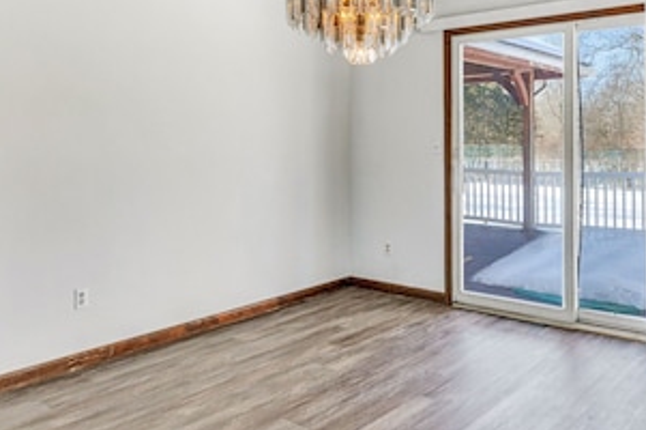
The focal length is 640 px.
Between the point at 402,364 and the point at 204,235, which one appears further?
the point at 204,235

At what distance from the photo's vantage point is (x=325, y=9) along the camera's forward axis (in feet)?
8.99

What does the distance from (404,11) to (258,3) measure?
8.26 feet

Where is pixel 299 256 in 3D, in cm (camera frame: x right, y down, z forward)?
(-17, 34, 548)

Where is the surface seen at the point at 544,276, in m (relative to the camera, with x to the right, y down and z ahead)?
(1.72, 0.46, 4.81)

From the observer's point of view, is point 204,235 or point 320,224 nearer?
point 204,235

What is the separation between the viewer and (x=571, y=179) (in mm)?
4417

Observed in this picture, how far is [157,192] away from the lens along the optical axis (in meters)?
4.45

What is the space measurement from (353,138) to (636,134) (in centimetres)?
252

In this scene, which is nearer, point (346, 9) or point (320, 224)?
point (346, 9)

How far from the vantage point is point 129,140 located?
4.25 meters

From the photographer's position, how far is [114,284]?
4246 millimetres

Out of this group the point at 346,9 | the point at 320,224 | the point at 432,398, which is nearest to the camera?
the point at 346,9

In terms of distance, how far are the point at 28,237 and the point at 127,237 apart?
627mm

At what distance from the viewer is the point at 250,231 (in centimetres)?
507

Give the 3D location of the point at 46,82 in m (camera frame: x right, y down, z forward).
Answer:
(-1.57, -0.77, 3.81)

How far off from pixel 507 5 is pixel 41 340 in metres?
3.86

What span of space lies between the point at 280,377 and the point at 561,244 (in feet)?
7.48

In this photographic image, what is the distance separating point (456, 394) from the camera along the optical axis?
343cm

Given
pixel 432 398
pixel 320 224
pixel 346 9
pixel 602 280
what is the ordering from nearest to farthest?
1. pixel 346 9
2. pixel 432 398
3. pixel 602 280
4. pixel 320 224

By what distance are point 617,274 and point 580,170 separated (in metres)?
0.77

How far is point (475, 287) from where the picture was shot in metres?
5.14

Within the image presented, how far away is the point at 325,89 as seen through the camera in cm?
556
